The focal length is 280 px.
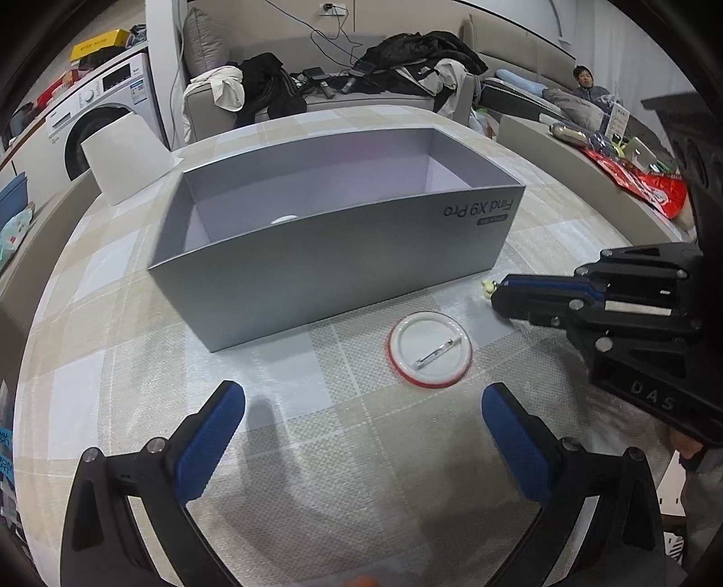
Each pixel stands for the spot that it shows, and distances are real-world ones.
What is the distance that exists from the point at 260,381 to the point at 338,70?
1574mm

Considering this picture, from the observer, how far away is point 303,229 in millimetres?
98

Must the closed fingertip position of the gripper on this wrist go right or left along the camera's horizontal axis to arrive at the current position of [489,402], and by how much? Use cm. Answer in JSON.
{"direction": "right", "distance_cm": 5.1}

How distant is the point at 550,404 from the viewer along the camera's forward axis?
11.3cm

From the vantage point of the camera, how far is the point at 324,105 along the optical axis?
0.904 meters

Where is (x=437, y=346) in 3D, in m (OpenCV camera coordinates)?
(0.037, 0.019, 0.132)

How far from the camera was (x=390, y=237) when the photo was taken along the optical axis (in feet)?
0.384

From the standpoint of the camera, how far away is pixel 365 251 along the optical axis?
0.119 meters

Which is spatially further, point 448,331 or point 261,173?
point 261,173

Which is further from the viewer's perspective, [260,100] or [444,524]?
[260,100]

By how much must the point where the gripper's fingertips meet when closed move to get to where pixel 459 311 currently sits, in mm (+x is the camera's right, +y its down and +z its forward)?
(55, -33, 19)

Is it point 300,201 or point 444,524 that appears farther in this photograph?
point 300,201

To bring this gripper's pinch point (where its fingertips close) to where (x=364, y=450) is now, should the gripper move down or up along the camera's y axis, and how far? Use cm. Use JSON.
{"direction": "down", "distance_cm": 2.4}

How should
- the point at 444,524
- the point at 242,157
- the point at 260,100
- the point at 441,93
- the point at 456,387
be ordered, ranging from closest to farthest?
the point at 444,524 < the point at 456,387 < the point at 242,157 < the point at 260,100 < the point at 441,93

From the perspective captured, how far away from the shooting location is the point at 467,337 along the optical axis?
0.441ft

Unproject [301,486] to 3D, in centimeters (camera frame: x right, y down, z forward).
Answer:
(-2.4, 7.2, 9.4)

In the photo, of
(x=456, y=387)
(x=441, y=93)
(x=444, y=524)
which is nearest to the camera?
(x=444, y=524)

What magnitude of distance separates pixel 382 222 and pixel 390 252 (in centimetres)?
1.8

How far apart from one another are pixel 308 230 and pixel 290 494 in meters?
0.105

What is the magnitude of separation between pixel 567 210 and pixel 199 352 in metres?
0.361

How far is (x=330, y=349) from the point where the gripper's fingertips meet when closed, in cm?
2.2

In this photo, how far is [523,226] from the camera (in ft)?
0.673

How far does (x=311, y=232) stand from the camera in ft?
0.329

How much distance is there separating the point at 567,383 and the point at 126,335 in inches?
10.71

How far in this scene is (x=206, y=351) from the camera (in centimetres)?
13.2

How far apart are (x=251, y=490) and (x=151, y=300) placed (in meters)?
0.144

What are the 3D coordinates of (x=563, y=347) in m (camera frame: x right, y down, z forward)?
(0.120, 0.023, 0.133)
